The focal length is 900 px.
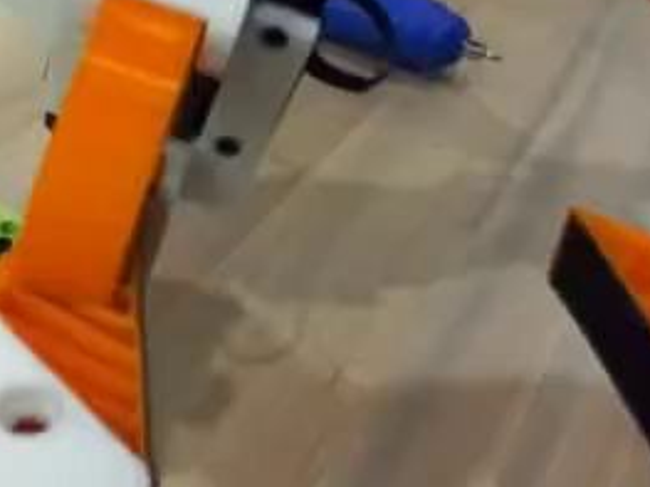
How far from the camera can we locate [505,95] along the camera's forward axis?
2.016 feet

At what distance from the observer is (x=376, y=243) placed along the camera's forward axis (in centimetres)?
46.6

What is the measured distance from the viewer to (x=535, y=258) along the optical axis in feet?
1.60

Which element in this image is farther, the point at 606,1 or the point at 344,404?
the point at 606,1

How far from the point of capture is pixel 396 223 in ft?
1.58

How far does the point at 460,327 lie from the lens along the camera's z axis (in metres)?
0.43

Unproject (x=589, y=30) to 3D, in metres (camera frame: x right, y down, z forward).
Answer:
(0.194, -0.161, 0.722)

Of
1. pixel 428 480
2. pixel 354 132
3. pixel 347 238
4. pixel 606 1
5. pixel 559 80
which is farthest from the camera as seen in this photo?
pixel 606 1

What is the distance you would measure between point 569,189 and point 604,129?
8.3cm

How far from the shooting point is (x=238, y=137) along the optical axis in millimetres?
254

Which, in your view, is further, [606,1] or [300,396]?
[606,1]

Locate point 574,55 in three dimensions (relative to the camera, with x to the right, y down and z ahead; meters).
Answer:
(0.173, -0.134, 0.682)

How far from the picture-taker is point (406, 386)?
1.304 ft

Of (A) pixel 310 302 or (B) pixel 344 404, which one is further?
(A) pixel 310 302

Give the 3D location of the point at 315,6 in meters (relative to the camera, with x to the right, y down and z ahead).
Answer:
(-0.003, -0.059, 0.226)

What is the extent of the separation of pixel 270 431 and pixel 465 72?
347 millimetres

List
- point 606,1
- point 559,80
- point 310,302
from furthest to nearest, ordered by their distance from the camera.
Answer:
point 606,1 → point 559,80 → point 310,302

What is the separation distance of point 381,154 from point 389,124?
3.5 centimetres

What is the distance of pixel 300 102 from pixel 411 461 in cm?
25.7

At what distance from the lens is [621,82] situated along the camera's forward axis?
0.66 metres

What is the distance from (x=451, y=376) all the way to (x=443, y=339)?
0.071 feet

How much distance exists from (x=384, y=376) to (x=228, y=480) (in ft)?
0.30

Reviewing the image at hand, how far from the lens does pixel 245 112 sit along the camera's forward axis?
24.7 cm
